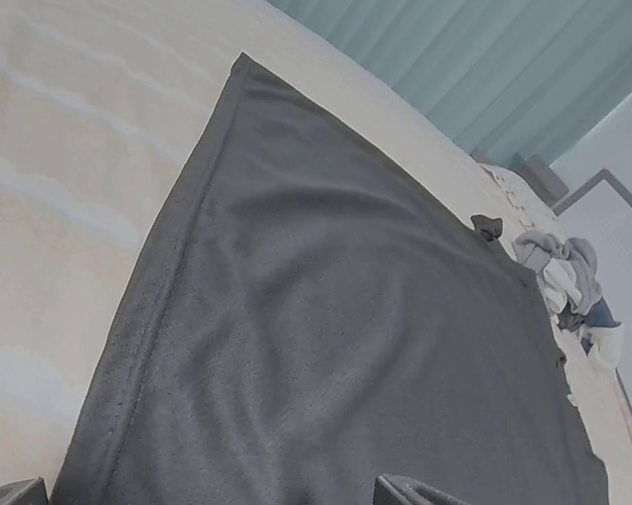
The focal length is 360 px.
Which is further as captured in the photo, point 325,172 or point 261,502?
point 325,172

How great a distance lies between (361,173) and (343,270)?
0.16 meters

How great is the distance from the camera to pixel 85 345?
0.10m

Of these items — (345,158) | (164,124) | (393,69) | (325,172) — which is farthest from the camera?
(393,69)

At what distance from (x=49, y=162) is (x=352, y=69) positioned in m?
1.01

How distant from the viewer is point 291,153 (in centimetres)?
26.8

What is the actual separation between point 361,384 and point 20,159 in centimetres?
18.9

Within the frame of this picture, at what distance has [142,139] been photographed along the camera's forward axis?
18.7 cm

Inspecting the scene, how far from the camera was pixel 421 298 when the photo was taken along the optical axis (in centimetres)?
26.2

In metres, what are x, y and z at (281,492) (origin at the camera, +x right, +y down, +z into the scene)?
(-0.008, 0.082, 0.107)

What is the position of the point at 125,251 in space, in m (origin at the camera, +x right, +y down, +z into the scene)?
(-0.077, -0.002, 0.132)

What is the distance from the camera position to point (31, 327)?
87 millimetres

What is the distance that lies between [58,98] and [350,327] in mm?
206

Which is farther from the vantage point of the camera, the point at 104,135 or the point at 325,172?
the point at 325,172

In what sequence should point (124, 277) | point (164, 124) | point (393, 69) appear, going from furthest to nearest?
point (393, 69), point (164, 124), point (124, 277)

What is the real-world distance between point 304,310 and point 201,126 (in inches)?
6.05

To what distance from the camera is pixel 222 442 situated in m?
0.10

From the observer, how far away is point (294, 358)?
14.6 centimetres

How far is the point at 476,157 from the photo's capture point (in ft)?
6.27

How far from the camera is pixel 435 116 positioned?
1.79 m

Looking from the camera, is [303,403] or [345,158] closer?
[303,403]

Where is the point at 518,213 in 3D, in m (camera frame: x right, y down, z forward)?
(0.762, -0.159, 1.334)

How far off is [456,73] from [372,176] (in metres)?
1.63
